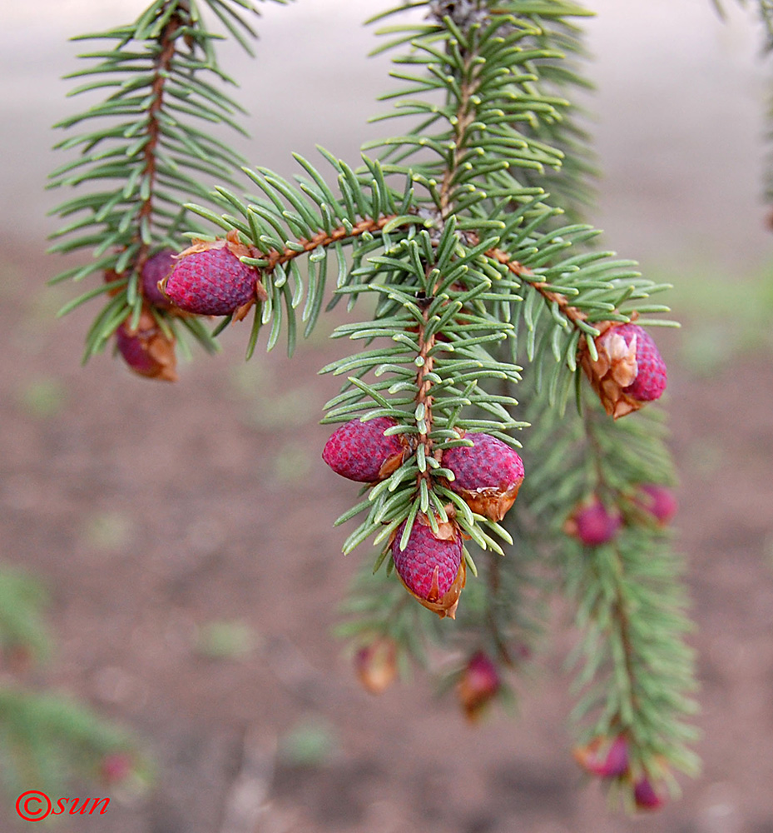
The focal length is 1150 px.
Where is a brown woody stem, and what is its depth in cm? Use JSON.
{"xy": [424, 391], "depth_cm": 21.5}
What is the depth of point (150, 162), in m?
0.27
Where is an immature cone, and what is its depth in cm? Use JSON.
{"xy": [214, 279], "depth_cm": 21.7}
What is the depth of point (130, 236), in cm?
27.1
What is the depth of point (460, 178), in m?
0.24
